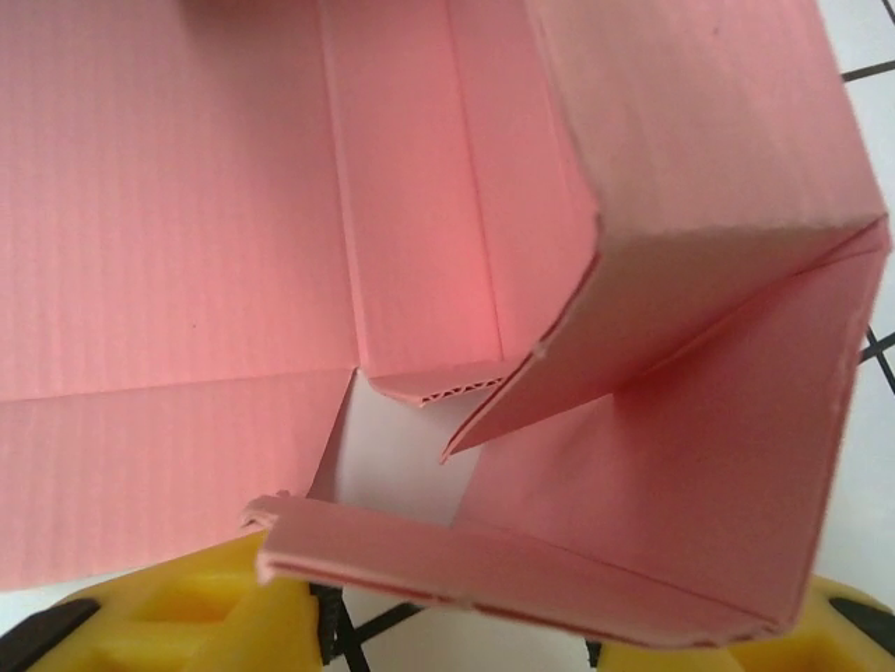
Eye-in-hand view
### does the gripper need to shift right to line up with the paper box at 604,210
Yes.

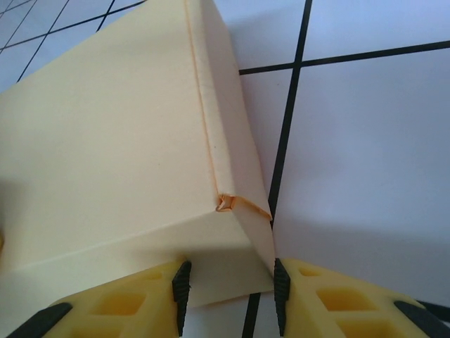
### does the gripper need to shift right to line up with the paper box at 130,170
No.

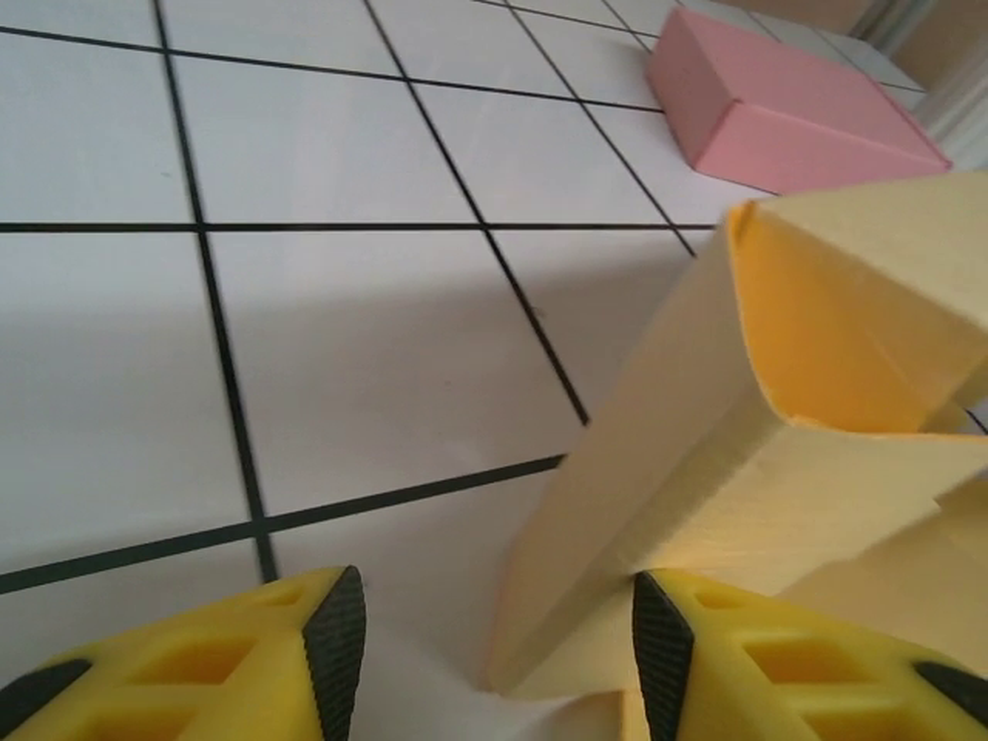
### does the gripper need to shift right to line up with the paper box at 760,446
Yes.

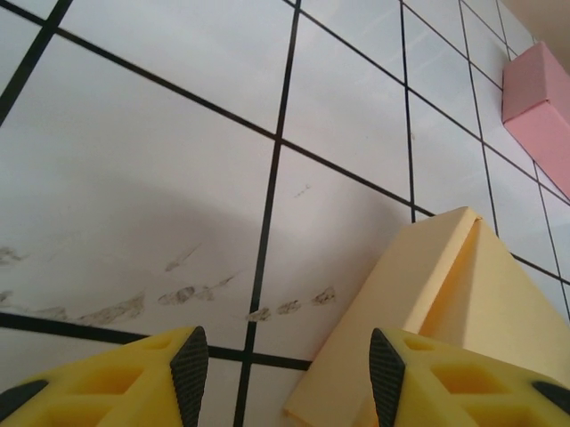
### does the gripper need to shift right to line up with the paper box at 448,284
Yes.

